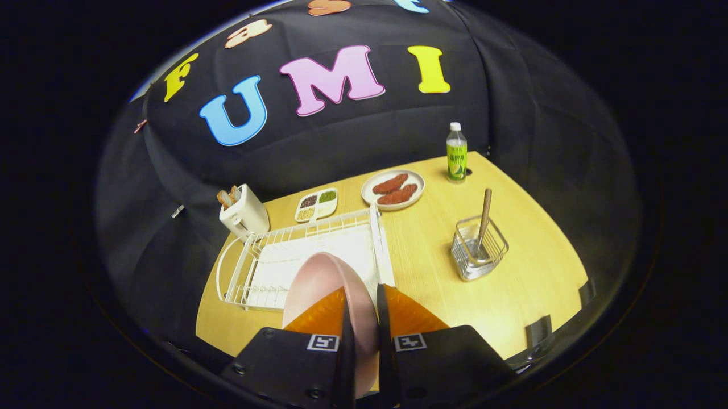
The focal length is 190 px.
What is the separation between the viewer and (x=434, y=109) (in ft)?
2.137

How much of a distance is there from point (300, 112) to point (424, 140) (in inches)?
21.02

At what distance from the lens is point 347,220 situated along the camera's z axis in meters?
0.523

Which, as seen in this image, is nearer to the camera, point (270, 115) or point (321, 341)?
point (321, 341)

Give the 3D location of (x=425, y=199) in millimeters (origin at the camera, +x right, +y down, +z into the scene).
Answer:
(166, -44, 528)

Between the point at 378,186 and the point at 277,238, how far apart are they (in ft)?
1.254

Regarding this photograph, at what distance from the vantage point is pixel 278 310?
0.335 m

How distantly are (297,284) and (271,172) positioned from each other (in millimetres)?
667

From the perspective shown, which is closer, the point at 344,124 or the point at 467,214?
the point at 467,214

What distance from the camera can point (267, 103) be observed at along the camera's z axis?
0.513m

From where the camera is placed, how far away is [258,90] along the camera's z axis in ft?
1.508

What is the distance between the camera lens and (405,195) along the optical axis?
53.3cm

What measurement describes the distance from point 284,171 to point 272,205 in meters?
0.178

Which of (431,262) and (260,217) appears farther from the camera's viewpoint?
(260,217)

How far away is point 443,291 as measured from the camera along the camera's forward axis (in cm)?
29.8

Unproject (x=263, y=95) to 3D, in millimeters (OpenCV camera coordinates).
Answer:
(-399, -509, 485)

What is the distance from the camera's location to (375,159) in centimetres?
76.0
